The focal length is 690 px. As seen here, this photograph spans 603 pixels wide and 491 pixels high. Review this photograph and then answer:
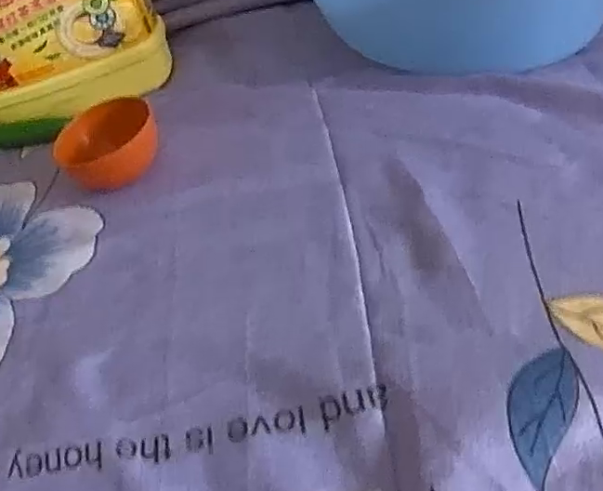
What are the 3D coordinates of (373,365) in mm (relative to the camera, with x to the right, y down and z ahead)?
(31, 50, 287)

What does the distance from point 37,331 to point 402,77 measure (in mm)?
266

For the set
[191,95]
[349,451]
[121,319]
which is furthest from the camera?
[191,95]

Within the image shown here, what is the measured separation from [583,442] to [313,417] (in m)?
0.11

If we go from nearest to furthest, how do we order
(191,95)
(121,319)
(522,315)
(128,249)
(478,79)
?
1. (522,315)
2. (121,319)
3. (128,249)
4. (478,79)
5. (191,95)

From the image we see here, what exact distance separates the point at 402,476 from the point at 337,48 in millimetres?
315

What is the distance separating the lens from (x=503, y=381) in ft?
0.86

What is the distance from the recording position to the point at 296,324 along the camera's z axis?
1.031ft

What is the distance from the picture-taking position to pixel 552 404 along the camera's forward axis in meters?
0.25

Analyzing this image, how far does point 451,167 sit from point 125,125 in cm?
20.3

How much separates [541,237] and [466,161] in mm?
67

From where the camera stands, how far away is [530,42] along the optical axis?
383mm

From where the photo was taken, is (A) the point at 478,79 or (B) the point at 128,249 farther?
(A) the point at 478,79

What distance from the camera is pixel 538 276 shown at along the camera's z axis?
30.2 cm

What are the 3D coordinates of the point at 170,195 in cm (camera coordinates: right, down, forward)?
(-7.6, -3.0, 40.0)

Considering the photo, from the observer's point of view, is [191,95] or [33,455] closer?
[33,455]

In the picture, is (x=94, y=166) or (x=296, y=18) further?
(x=296, y=18)

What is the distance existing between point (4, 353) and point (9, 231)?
105 millimetres

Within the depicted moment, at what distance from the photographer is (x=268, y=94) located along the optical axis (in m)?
0.45

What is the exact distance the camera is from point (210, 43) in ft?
1.71

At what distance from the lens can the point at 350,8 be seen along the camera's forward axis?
396 millimetres

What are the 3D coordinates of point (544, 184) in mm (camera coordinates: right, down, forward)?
(125, -34, 341)

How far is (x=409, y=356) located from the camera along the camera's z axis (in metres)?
0.28
